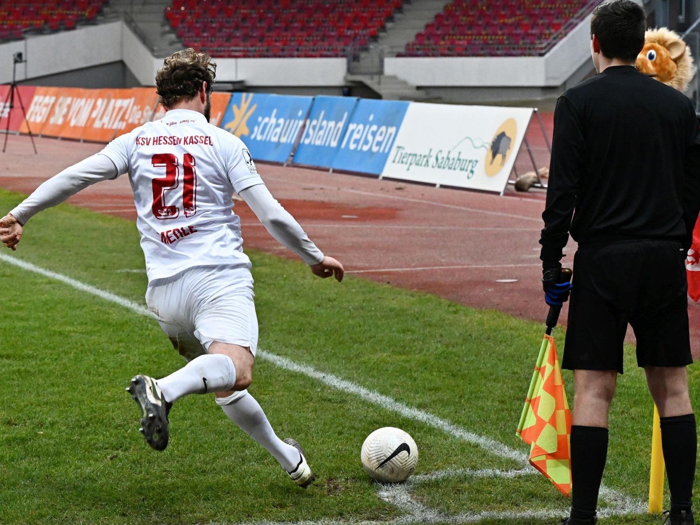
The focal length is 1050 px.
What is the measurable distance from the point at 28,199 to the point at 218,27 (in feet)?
135

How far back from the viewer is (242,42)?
1674 inches

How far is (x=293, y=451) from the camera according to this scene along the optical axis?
192 inches

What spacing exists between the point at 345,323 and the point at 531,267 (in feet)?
11.8

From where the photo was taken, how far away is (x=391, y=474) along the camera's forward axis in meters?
5.01

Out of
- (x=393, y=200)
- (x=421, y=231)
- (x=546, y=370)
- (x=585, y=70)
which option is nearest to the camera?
(x=546, y=370)

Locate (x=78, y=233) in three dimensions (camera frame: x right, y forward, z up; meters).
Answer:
(-3.44, 13.35, 0.37)

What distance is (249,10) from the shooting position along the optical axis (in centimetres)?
4486

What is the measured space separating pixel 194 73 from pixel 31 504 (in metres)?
2.04

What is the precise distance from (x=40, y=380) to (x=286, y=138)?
665 inches

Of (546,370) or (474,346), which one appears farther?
(474,346)

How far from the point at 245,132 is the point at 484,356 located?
696 inches

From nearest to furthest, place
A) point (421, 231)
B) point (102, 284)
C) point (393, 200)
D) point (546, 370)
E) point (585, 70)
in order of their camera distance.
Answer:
point (546, 370) < point (102, 284) < point (421, 231) < point (393, 200) < point (585, 70)

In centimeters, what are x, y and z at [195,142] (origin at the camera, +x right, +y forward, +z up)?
(-64, 436, 50)

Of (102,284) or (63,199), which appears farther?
(102,284)

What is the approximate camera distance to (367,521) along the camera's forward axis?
4565 mm

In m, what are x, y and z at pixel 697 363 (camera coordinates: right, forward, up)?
(2.43, 7.42, -0.71)

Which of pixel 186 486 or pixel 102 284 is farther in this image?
pixel 102 284

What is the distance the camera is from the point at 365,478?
511cm

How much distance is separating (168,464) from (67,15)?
44.3m

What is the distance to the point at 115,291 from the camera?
964cm

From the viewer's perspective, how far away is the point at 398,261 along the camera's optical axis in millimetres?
11799

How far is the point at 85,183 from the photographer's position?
437 cm
